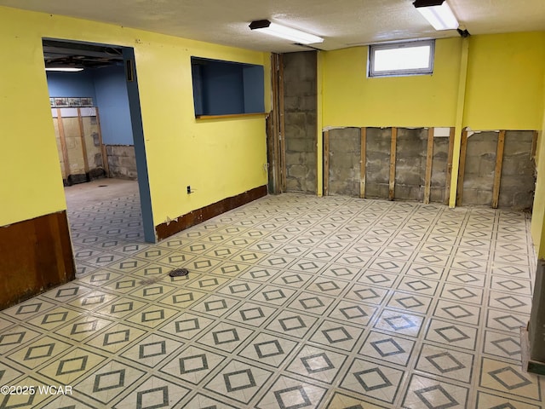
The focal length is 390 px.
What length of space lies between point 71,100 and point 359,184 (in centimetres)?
658

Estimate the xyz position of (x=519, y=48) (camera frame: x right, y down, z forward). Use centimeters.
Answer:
(337, -213, 538)

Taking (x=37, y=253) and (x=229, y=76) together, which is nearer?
(x=37, y=253)

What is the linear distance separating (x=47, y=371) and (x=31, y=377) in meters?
0.09

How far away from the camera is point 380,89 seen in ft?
20.8

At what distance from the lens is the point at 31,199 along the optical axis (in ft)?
11.6

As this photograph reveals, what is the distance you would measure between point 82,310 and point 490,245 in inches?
170

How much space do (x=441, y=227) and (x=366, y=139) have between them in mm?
2086

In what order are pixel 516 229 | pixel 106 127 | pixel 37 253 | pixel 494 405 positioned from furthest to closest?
1. pixel 106 127
2. pixel 516 229
3. pixel 37 253
4. pixel 494 405

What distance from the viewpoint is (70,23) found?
12.4 ft

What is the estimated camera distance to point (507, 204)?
19.3 ft

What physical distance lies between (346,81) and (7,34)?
4.83 meters

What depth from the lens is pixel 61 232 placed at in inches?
150

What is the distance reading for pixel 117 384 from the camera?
244 cm

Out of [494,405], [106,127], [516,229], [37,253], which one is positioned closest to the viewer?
[494,405]

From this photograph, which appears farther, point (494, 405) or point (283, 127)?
point (283, 127)

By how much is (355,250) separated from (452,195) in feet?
8.42

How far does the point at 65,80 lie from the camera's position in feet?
28.3

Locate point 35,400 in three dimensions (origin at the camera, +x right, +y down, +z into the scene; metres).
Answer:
(-1.41, 1.17, 2.33)

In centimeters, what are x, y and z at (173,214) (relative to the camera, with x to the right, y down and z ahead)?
(-132, 13, 522)

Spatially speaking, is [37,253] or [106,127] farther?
[106,127]

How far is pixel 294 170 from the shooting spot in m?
7.36

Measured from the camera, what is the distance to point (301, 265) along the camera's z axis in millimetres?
4133
